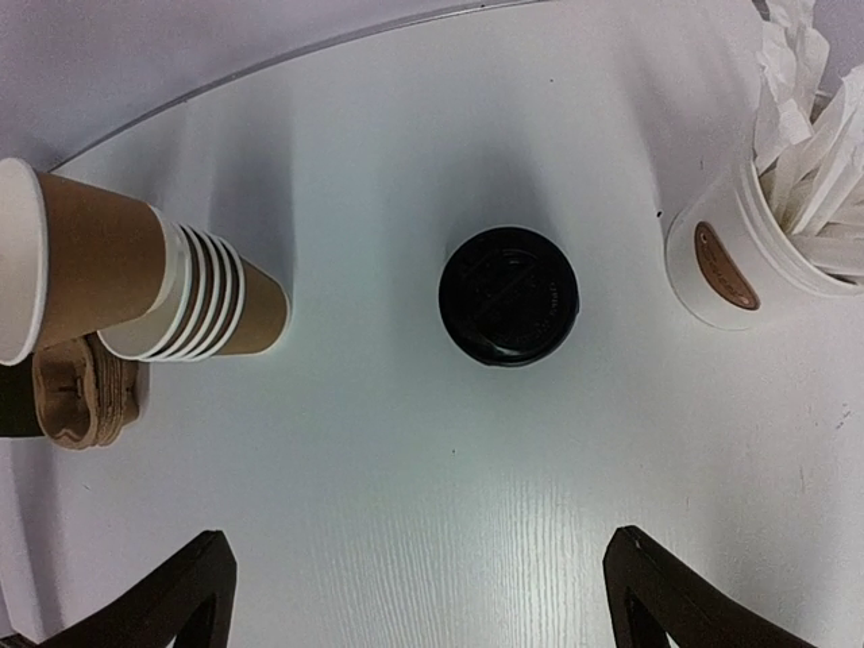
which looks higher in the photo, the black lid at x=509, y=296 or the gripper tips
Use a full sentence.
The black lid at x=509, y=296 is higher in the photo.
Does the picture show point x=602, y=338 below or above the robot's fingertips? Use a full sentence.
Point x=602, y=338 appears above the robot's fingertips in the picture.
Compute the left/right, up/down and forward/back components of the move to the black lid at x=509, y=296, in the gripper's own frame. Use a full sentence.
In the gripper's frame, the offset from the fingertips to the black lid at x=509, y=296 is 0.057 m to the right, 0.021 m down and 0.200 m forward.
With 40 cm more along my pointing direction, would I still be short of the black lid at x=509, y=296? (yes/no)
no
